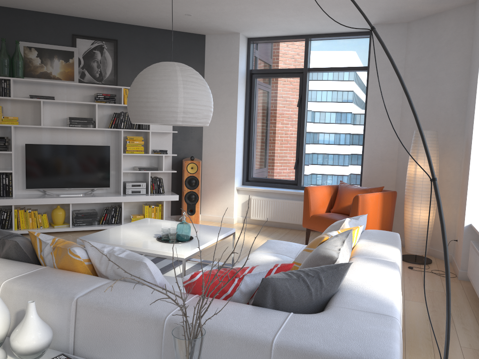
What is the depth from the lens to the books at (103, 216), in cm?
600.3
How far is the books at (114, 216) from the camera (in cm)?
606.1
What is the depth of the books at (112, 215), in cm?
605.5
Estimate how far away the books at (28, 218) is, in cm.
559.0
